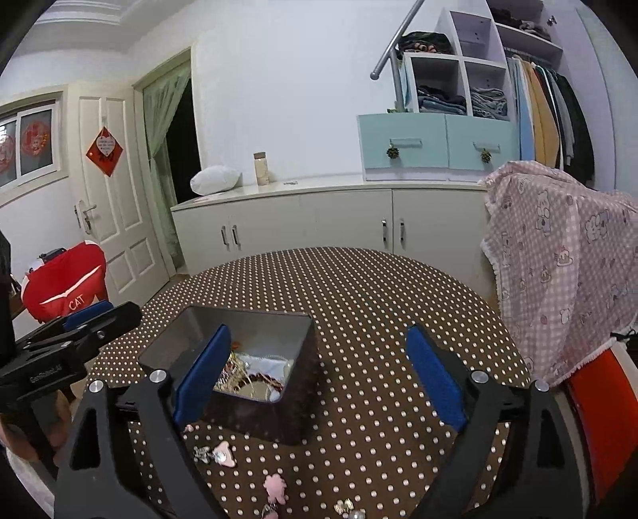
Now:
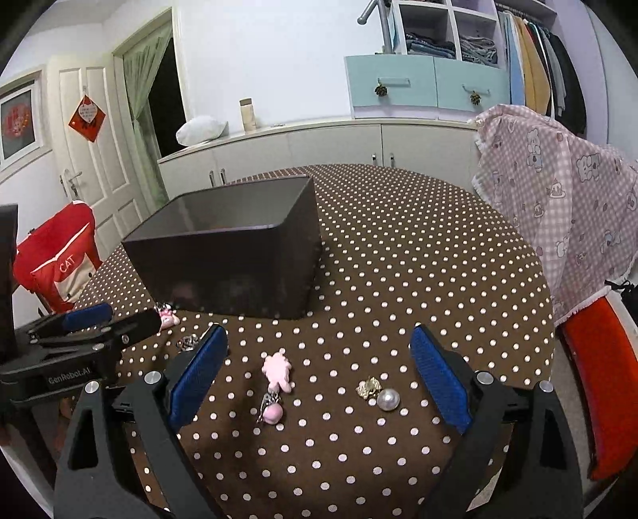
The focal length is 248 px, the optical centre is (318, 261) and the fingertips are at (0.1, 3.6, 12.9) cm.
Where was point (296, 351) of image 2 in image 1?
[291, 472]
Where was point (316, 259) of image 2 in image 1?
[314, 384]
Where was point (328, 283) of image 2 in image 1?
[322, 413]
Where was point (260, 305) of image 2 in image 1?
[263, 428]
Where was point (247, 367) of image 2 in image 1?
[251, 479]
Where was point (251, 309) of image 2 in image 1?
[255, 429]
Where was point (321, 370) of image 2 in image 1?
[309, 490]
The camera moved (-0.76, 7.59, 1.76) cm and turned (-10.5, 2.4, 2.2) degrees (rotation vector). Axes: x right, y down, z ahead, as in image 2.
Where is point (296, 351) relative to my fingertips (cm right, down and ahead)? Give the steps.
Match in image 1: (291, 472)
Lens distortion: too large to triangulate
Estimated depth ≈ 13.7 cm
Right of the camera ≈ -1.3 cm
Down from the camera ≈ 5.2 cm
From the fingertips = (right, down, depth) − fingertips = (-1.3, 5.2, 13.7) − (0.1, 3.6, 12.9) = (-1.4, 1.6, 0.8) cm
Between the fingers? maybe
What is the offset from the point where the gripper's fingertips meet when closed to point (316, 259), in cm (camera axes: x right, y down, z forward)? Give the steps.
Match in image 1: (314, 384)
Lens distortion: too large to triangulate
Estimated depth ≈ 19.6 cm
Right of the camera = (x − centre x) × depth / focal length = (316 − 318) × 19.6 / 248 = -0.2 cm
Down from the camera = (y − centre y) × depth / focal length = (259 − 261) × 19.6 / 248 = -0.2 cm
From the fingertips = (right, down, depth) − fingertips = (-0.2, -0.2, 19.6) − (0.1, 3.6, 12.9) = (-0.3, -3.8, 6.7) cm
Between the fingers? no
